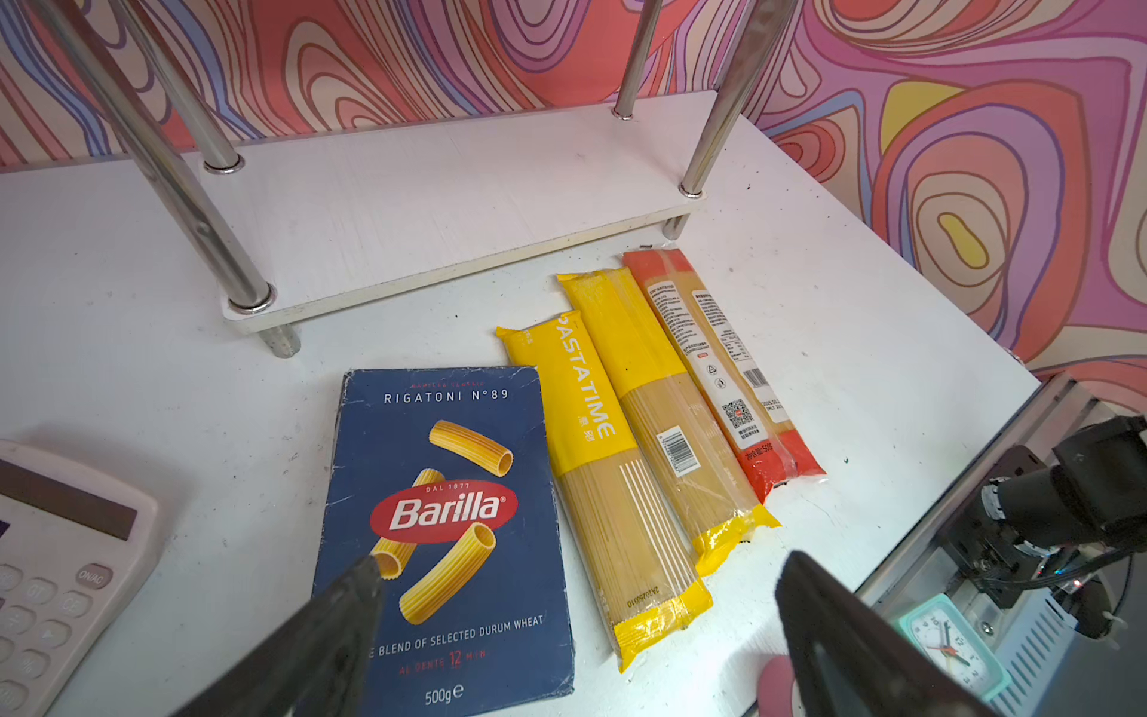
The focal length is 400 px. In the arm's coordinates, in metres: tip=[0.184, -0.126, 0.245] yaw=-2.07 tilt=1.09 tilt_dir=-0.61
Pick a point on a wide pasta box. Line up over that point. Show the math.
Wide pasta box: at (439, 496)
Where the gripper would land: (513, 627)
Error right in the picture ≈ -0.052 m
Error up in the picture ≈ 0.066 m
Picture right, in the arm's axes = (cos(yaw), sin(yaw)) = (cos(-2.07), sin(-2.07)) = (-0.479, -0.878)
Picture up, in the arm's axes = (-sin(yaw), cos(yaw)) = (0.878, -0.479)
Move = error right · picture right + error up · picture up = -0.052 · (-0.479, -0.878) + 0.066 · (0.878, -0.479) = (0.083, 0.014) m
Goal = tip + move = (0.184, -0.126) + (0.083, 0.014) = (0.267, -0.112) m
Distance to move = √(0.083² + 0.014²) = 0.084 m
Lined up before moving (within 0.02 m)? 0.084 ≥ 0.02, so no
